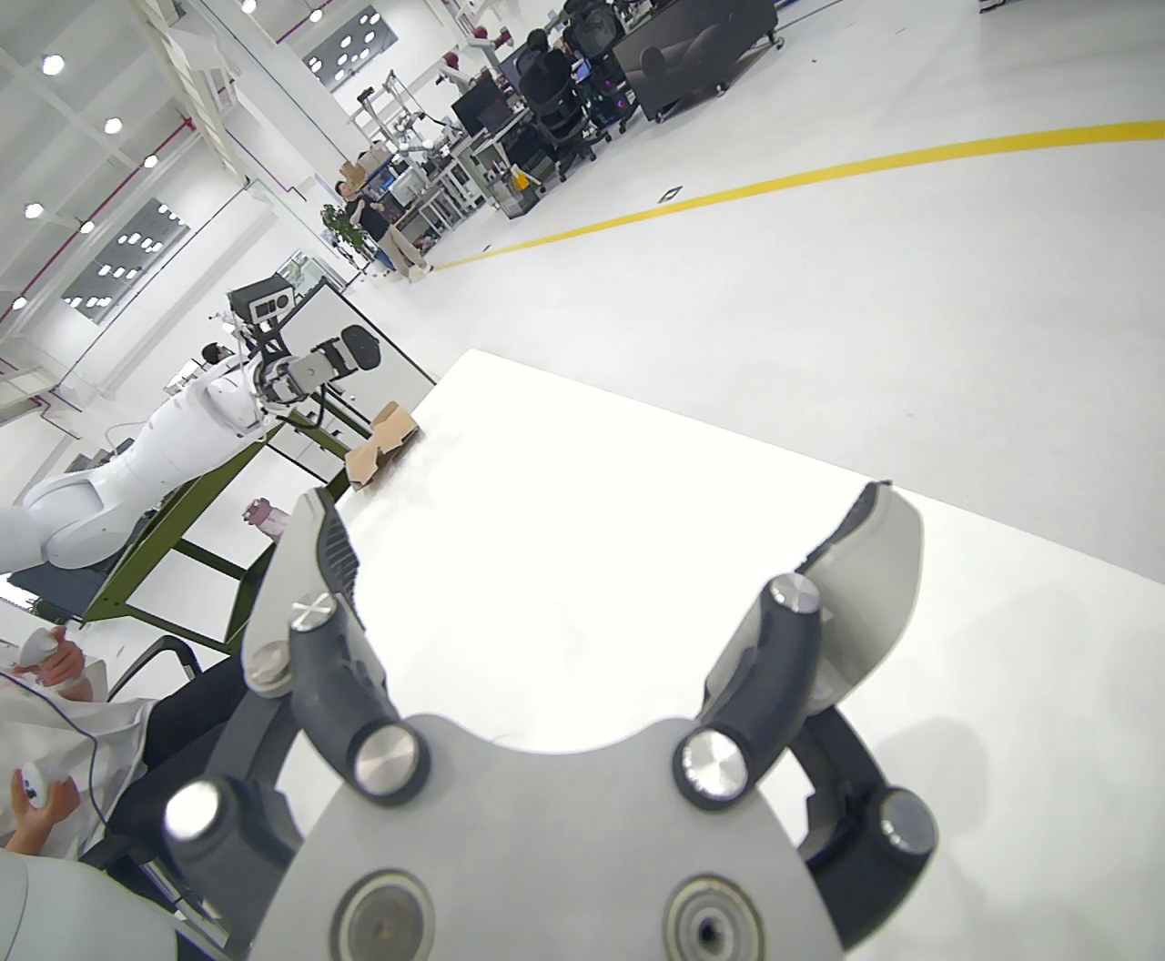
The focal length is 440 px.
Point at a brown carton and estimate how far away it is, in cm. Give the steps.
Location: (394, 429)
Edge pixels: (349, 480), (407, 411)
Span in the image = √((407 − 349)² + (480 − 411)²) = 90 px
Physical span ≈ 15.3 cm
Distance from the camera = focal length × physical span ÷ span in the image = 440 × 15.3 ÷ 90 = 74.8 cm
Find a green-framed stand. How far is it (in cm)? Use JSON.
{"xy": [164, 535], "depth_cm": 87.2}
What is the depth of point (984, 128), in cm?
126.4
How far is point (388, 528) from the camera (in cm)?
62.0
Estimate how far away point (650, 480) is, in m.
0.373
